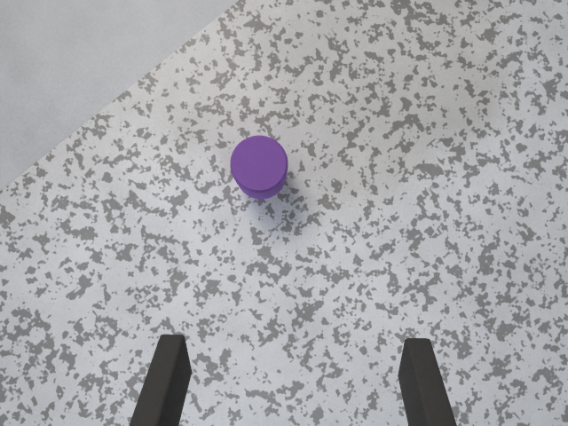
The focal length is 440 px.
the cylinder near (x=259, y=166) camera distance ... 0.189 m.
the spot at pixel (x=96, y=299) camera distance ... 0.214 m.
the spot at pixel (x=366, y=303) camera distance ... 0.216 m.
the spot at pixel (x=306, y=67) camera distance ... 0.224 m.
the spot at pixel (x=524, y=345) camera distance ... 0.217 m.
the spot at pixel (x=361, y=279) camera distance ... 0.217 m.
